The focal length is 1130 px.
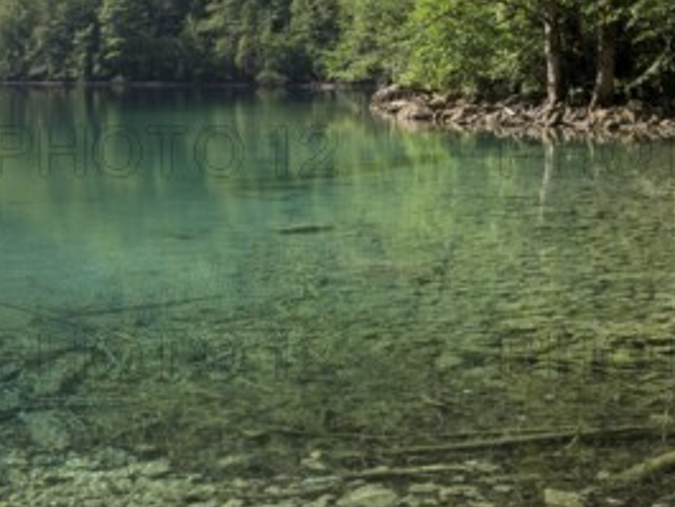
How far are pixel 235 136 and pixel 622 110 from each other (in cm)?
1423

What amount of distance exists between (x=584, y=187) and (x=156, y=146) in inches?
757

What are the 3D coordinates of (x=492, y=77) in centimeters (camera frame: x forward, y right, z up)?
(4433, 597, 682)

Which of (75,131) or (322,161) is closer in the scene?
(322,161)

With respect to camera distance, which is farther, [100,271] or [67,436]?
[100,271]

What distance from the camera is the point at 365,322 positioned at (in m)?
12.5

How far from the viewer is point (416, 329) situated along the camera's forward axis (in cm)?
1207

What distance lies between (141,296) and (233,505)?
7.10m

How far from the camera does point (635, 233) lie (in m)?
17.9

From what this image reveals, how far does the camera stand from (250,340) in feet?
39.1

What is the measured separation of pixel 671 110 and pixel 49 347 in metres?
28.6

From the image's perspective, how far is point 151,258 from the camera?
1719 centimetres

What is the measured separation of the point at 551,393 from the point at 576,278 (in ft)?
16.5

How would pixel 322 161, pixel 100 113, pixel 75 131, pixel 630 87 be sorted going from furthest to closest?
1. pixel 100 113
2. pixel 75 131
3. pixel 630 87
4. pixel 322 161

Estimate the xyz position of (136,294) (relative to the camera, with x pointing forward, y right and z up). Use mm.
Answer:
(14482, -2604, -528)

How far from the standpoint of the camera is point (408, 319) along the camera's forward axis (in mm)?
12562

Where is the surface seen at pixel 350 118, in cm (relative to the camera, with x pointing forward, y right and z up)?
(5050, 54, 602)

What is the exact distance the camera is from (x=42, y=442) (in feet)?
28.8

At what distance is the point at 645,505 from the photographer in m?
7.44

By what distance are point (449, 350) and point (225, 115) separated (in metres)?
46.5

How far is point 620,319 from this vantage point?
12379 millimetres

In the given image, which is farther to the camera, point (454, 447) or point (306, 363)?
point (306, 363)

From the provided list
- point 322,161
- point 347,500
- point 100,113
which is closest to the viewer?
point 347,500
